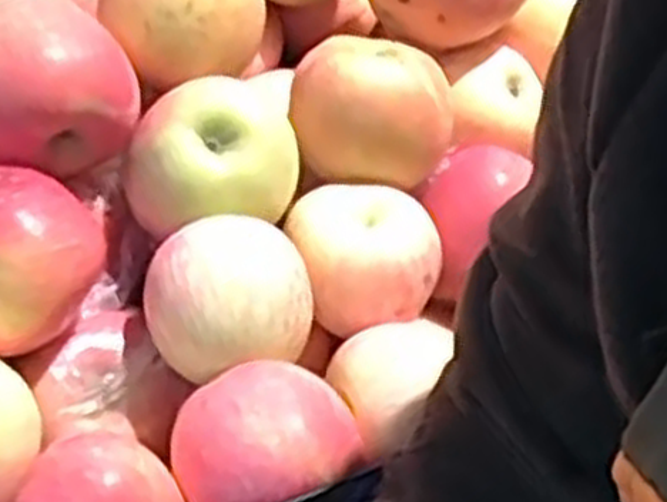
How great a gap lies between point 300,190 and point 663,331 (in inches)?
11.66

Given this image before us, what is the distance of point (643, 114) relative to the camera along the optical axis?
0.242m

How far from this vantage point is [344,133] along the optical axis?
51.6cm

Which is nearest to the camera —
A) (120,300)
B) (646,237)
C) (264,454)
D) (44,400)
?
(646,237)

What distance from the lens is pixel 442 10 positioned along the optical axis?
21.43 inches

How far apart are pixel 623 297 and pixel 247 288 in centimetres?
22.0

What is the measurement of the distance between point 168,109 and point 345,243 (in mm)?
98

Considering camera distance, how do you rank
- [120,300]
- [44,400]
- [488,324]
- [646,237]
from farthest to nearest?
[120,300] > [44,400] > [488,324] > [646,237]

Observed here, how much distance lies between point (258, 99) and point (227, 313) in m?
0.115

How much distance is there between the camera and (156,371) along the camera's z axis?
1.593ft

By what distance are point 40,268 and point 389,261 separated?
0.494 feet

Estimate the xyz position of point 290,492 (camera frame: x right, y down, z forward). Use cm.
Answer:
(-1.6, 8.9, 41.9)

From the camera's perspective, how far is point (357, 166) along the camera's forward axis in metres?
0.529

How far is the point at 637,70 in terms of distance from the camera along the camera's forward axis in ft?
0.793

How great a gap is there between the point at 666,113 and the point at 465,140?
0.329 metres

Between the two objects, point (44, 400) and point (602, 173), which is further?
point (44, 400)

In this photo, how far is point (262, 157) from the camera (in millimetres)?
493

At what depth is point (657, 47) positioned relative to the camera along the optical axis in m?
0.237

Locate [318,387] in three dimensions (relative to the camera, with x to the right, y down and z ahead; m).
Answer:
(-0.006, 0.054, 0.448)

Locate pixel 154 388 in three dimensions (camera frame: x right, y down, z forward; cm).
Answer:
(-7.6, 5.9, 48.5)

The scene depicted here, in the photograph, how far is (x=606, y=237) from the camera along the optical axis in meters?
0.256

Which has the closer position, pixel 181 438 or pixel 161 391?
pixel 181 438
